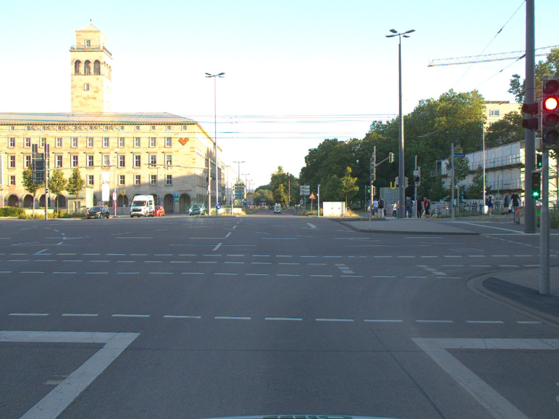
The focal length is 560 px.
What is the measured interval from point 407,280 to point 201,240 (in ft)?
37.2

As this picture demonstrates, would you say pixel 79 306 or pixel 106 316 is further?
pixel 79 306

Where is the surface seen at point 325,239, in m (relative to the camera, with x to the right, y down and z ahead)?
(1.81, 1.11, 22.33)

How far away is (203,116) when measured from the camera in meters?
35.4

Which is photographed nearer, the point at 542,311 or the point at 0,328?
the point at 0,328

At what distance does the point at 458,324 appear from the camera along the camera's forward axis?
7.51m

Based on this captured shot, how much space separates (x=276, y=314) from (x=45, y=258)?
9498 millimetres

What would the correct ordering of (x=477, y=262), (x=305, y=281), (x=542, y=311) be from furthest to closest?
1. (x=477, y=262)
2. (x=305, y=281)
3. (x=542, y=311)

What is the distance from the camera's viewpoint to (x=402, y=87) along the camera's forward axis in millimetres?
46199

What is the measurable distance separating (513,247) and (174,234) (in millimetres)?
14188

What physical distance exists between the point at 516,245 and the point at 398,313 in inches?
493

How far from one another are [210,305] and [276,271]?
4302 millimetres

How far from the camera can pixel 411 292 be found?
10.2 m

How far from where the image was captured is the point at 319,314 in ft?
26.6

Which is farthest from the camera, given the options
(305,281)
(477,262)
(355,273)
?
(477,262)

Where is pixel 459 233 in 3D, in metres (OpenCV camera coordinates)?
(7.65, 0.98, 24.02)

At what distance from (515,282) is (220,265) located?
659cm

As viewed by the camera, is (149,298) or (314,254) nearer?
(149,298)

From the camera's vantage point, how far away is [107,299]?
29.2ft

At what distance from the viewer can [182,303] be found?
8.76 meters

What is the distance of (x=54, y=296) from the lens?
918 cm

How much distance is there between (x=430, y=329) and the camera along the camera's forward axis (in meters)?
7.20

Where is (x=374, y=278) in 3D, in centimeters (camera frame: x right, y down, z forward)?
(199, 138, 1181)
